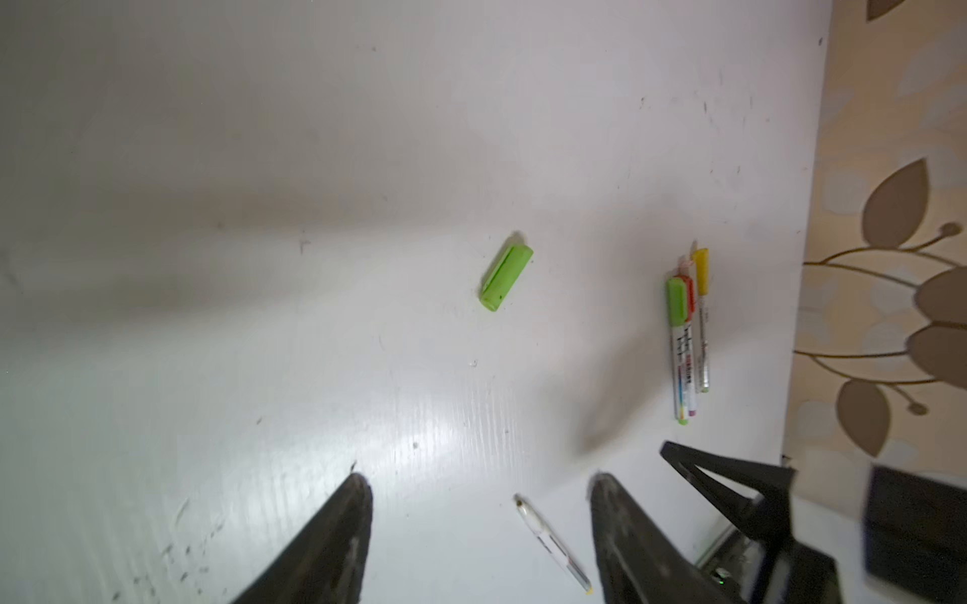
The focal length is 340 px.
gripper tip distance to the yellow cap at (700, 256) (millimeters):
307
